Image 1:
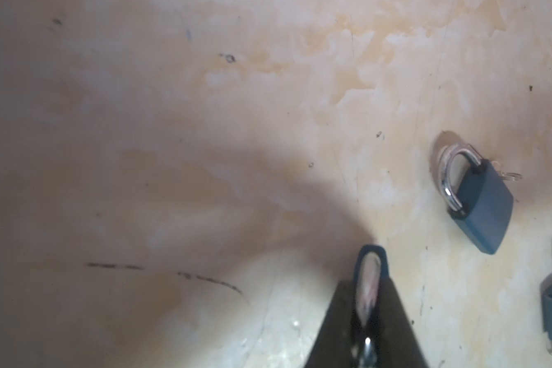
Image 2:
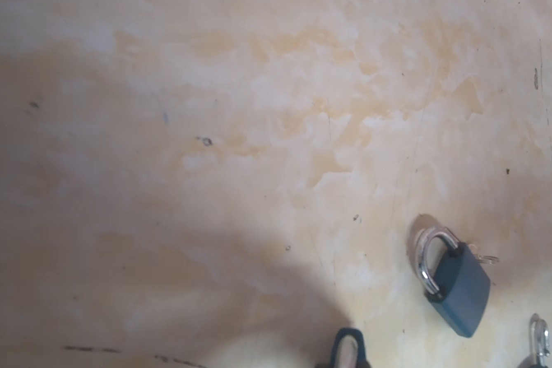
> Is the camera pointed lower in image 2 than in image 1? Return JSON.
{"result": "no"}
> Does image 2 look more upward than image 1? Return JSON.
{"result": "yes"}
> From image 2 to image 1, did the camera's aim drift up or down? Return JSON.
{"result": "down"}
